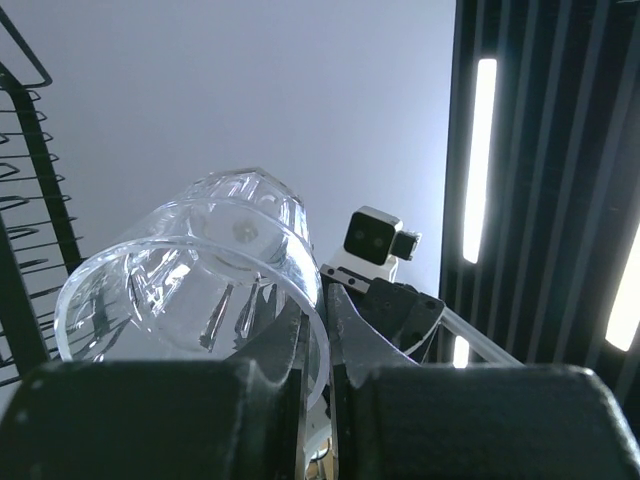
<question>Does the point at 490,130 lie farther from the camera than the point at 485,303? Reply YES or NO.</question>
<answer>NO</answer>
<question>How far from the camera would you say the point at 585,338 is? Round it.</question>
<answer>About 2.0 meters</answer>
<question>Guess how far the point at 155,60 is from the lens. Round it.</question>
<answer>About 0.5 meters</answer>
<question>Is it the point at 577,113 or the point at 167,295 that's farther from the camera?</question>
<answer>The point at 577,113</answer>
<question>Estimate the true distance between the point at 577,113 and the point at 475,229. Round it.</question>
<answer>About 0.9 meters</answer>
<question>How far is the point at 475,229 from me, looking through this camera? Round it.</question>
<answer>About 2.5 meters</answer>
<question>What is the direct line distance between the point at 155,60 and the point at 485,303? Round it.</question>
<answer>About 2.6 meters</answer>
